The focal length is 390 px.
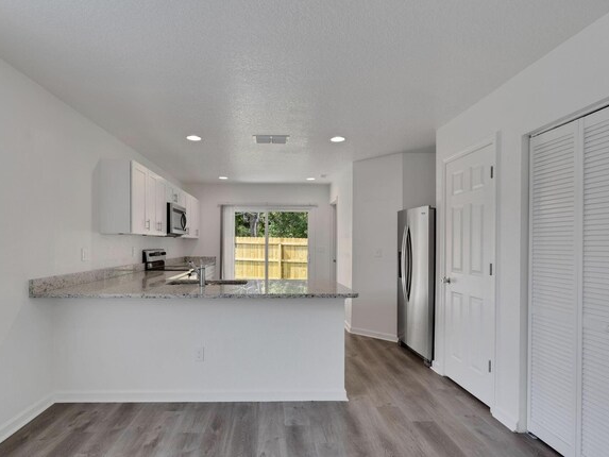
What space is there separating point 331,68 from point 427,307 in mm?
2608

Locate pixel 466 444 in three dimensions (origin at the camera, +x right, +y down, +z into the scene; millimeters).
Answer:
(987, 1322, 2362)

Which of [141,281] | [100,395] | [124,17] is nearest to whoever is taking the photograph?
[124,17]

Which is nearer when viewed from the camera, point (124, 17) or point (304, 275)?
point (124, 17)

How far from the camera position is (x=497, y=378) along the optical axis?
8.92ft

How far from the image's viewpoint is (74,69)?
2.42 metres

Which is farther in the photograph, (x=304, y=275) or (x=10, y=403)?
(x=304, y=275)

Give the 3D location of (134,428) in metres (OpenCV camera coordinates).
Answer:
(-1.12, 1.32, 2.53)

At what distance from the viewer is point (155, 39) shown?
2049 mm

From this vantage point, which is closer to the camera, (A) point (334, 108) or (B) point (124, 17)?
(B) point (124, 17)

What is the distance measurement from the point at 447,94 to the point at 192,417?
2950 millimetres

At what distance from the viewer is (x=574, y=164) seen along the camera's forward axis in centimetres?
213

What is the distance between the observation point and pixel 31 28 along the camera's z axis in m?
1.95

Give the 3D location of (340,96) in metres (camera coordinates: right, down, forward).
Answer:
(0.27, -0.97, 2.84)

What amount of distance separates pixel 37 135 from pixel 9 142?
12.9 inches

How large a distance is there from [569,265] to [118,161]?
12.0 ft

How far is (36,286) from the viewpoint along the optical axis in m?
2.65

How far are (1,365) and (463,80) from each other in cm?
346

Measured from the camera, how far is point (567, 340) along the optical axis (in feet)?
7.08

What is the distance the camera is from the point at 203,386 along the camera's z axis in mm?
2979

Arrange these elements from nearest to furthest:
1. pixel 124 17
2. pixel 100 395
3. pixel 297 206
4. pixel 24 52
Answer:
pixel 124 17 < pixel 24 52 < pixel 100 395 < pixel 297 206

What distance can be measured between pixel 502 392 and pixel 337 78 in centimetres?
241

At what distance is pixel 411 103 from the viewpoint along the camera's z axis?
3.02 m
